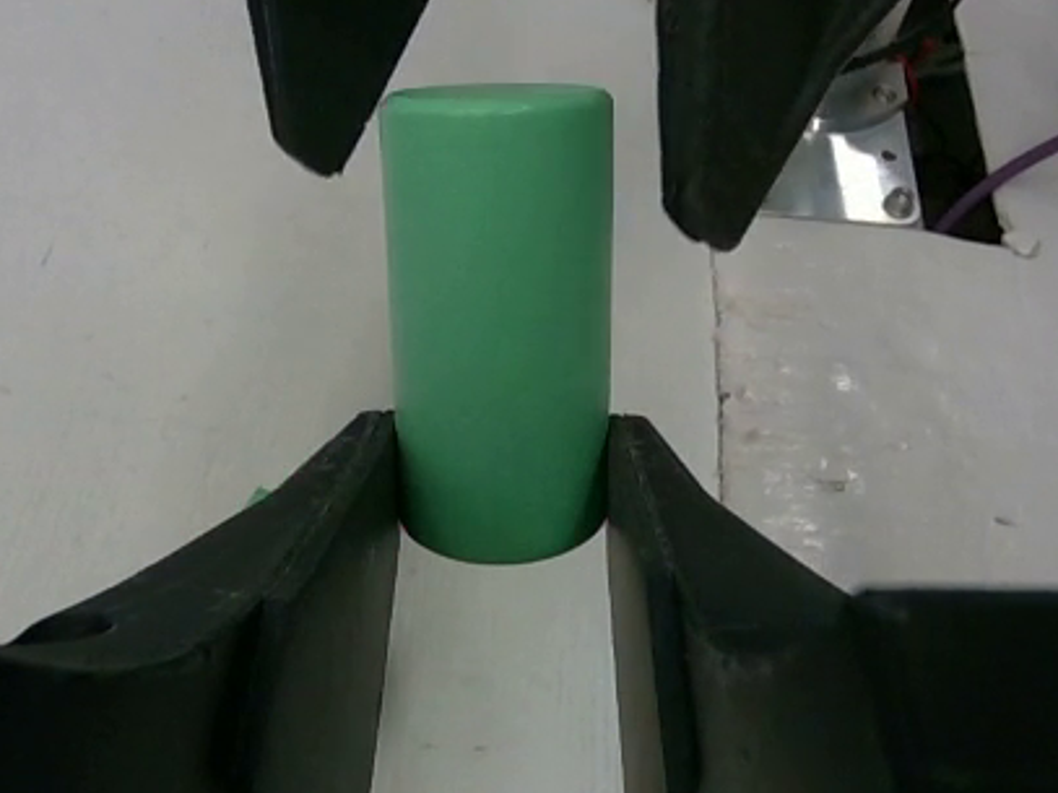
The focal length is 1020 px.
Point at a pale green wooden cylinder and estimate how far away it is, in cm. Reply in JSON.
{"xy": [495, 305], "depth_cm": 11.9}
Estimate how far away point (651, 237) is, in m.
0.423
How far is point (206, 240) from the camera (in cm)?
41.2
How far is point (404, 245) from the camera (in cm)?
12.3
